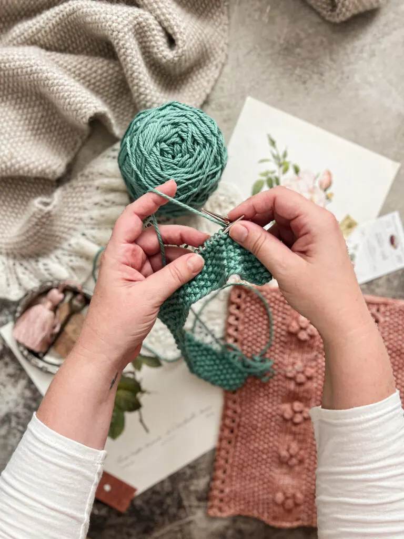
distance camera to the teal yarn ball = 20.1 inches
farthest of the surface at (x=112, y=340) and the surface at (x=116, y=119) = The surface at (x=116, y=119)
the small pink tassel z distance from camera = 22.9 inches
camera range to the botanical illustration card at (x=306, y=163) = 24.2 inches
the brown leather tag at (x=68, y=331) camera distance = 23.4 inches
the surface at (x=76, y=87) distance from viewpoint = 22.1 inches
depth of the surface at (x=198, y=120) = 20.5 inches
